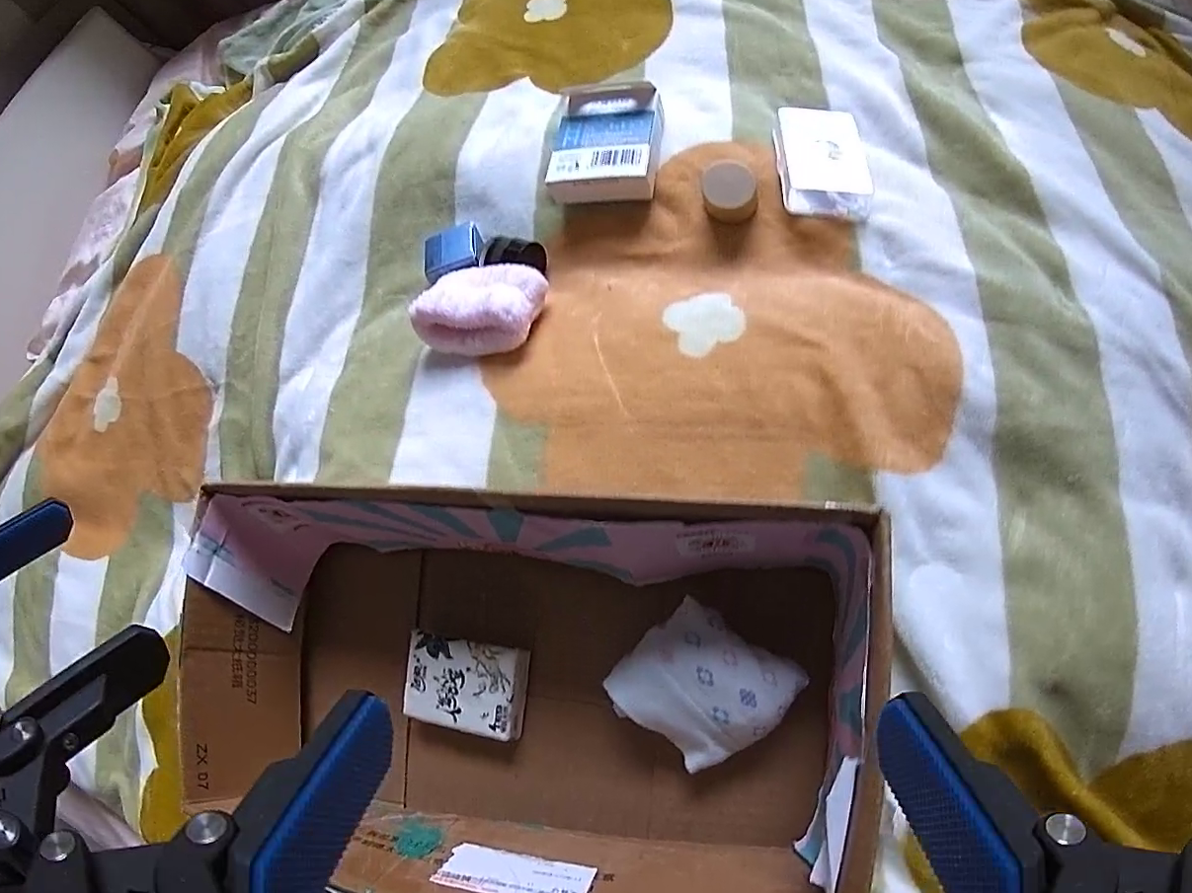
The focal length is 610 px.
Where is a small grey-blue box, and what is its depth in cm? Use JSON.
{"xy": [452, 251], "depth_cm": 36.0}
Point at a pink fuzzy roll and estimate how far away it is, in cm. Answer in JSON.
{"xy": [482, 307], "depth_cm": 32.5}
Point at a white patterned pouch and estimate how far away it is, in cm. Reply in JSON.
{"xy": [709, 681], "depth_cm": 24.4}
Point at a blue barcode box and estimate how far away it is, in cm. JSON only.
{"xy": [604, 144], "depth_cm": 32.8}
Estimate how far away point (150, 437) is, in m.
0.404
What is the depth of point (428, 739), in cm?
30.5
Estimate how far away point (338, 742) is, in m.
0.090
